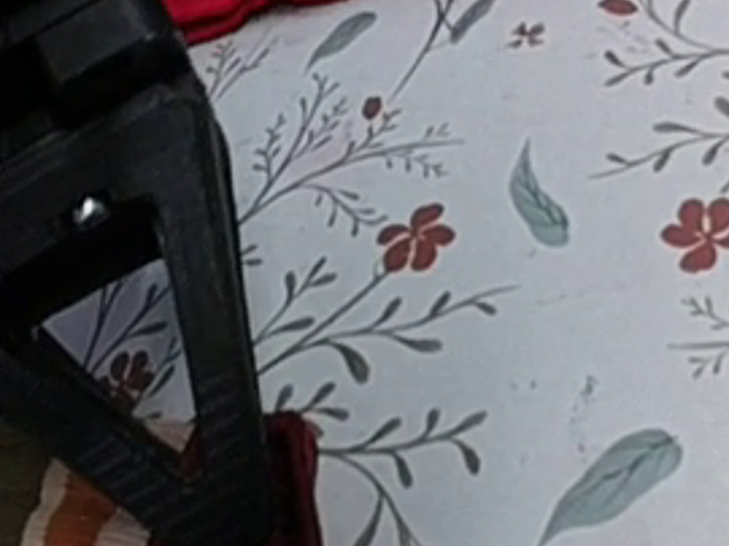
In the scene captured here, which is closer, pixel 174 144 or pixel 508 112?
pixel 174 144

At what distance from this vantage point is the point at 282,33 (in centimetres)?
27.1

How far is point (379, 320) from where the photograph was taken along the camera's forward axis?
19.4cm

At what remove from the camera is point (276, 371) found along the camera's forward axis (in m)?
0.20

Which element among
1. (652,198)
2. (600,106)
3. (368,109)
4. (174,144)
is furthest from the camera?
(368,109)

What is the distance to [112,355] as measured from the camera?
214 millimetres

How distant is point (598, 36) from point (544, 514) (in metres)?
0.13

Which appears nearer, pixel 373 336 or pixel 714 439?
pixel 714 439

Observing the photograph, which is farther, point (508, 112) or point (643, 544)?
point (508, 112)

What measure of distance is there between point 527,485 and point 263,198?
0.340 feet

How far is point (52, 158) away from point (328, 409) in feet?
0.26

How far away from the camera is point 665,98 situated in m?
0.20

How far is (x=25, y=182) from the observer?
0.14 m

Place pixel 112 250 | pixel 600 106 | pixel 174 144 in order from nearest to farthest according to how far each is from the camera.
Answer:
1. pixel 174 144
2. pixel 112 250
3. pixel 600 106

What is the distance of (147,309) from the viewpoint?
219 millimetres

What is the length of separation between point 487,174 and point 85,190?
10.1 cm

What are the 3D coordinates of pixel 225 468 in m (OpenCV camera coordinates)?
(-0.023, 0.033, 0.151)

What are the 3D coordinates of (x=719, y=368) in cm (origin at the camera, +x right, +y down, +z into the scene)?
(6.6, 1.8, 16.1)

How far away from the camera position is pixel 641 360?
6.61 inches

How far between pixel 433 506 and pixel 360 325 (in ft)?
0.15

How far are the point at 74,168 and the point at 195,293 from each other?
27 mm

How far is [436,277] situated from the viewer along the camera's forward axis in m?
0.20

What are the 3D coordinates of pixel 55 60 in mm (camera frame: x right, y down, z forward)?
(-43, -29, 120)
